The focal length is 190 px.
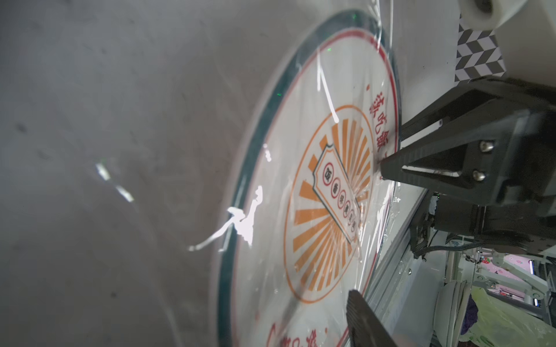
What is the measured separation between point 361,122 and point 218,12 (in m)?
0.096

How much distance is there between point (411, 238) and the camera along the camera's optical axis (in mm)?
299

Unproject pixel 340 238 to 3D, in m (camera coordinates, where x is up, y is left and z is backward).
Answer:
(-0.041, -0.041, -0.145)

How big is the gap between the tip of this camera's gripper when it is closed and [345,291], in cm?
9.6

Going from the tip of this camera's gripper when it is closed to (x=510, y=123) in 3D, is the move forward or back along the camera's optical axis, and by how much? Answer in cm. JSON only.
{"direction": "forward", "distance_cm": 2.1}

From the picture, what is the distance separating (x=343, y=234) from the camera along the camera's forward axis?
146 mm

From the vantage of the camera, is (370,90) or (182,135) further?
(370,90)

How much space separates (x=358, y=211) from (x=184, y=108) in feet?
0.454

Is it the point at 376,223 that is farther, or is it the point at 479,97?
the point at 376,223

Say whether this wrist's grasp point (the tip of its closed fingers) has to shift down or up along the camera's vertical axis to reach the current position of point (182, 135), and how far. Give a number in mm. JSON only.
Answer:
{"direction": "up", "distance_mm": 64}

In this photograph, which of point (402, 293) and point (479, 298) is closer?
point (402, 293)

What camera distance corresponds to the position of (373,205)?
0.584ft

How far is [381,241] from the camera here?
0.215m

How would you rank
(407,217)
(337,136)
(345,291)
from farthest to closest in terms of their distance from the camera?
(407,217) > (345,291) > (337,136)

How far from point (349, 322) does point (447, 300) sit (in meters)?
0.709

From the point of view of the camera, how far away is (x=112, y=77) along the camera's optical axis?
5.1cm

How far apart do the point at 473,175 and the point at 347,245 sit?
10.0 centimetres

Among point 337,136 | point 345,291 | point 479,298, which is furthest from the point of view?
point 479,298

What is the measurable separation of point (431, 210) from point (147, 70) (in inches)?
15.92

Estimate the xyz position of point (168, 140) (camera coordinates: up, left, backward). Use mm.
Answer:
(11, 36, -60)

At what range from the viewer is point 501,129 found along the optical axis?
120mm

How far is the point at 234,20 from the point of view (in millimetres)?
70

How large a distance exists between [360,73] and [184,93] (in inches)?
3.70

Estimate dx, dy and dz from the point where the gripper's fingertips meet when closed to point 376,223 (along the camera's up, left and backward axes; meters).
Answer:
(0.009, -0.090, -0.098)

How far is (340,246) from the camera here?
14.7 cm

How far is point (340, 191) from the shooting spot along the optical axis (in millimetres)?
127

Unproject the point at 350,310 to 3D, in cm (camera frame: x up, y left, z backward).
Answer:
(-5.2, -2.7, -8.2)
